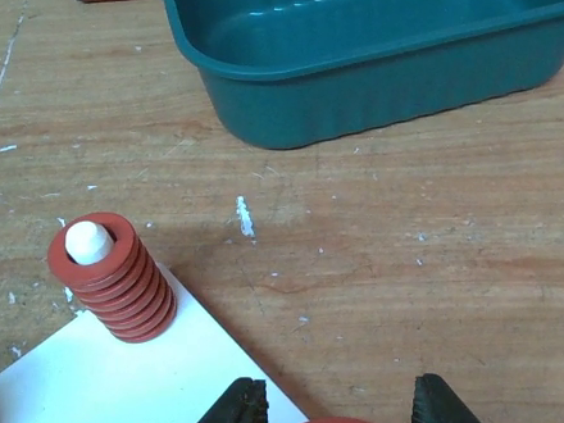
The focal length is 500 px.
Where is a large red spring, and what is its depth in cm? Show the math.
Position in the image: (119, 283)
Edge pixels: (86, 306), (145, 248)
Apparent size = √((145 − 86)² + (306 − 248)²) = 83 px
Real size ≈ 2.9 cm
Distance from the camera = focal length × real size / apparent size = 500 × 2.9 / 83 = 17.5 cm
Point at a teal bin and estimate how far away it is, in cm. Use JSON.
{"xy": [322, 32], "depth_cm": 34.4}
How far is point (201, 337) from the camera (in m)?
0.20
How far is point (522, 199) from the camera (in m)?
0.26
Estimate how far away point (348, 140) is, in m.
0.29
